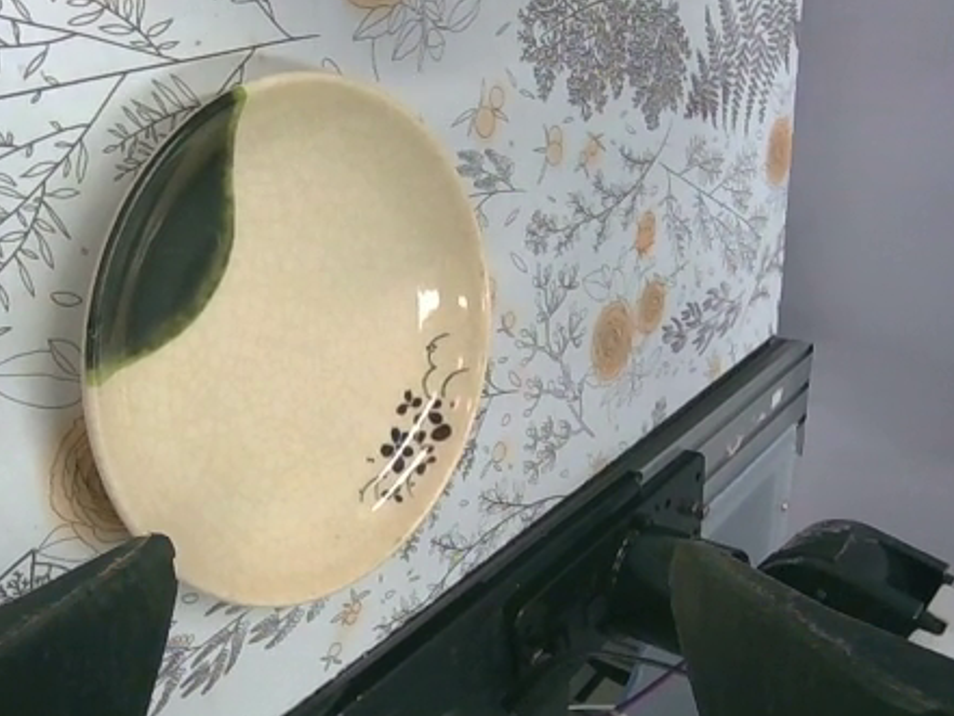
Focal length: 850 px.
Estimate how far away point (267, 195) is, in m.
0.236
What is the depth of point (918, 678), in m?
0.085
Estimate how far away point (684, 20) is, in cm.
39.8
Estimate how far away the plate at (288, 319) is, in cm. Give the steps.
True span ≈ 14.6 cm
Edges: (204, 588), (370, 89)
Span in the image = √((370 - 204)² + (588 - 89)²) = 526 px
Depth = focal length × true span / span in the image = 850 × 14.6 / 526 = 23.6 cm
